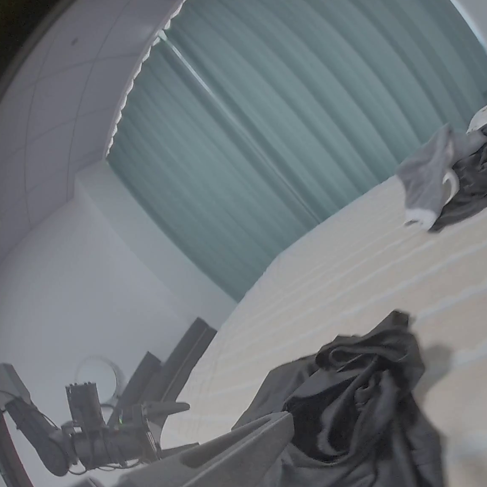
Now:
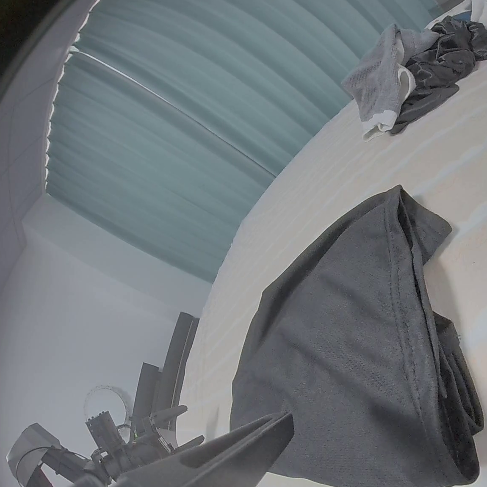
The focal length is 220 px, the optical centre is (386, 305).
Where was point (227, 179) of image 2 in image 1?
[274, 212]
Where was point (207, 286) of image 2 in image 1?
[231, 303]
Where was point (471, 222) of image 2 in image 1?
[476, 353]
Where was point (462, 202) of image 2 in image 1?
[473, 331]
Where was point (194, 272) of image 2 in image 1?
[221, 285]
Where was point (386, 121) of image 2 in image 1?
[426, 220]
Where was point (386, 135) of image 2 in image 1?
[425, 232]
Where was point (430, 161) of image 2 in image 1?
[456, 277]
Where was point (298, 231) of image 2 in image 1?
[331, 297]
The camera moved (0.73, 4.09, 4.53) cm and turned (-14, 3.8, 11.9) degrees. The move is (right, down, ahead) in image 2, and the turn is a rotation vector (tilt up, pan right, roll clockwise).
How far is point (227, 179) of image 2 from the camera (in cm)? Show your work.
Match in image 1: (274, 212)
Lens distortion: too large to triangulate
Depth: about 133.1 cm
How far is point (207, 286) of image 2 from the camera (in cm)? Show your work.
Match in image 1: (231, 303)
Lens distortion: too large to triangulate
Depth: about 212.4 cm
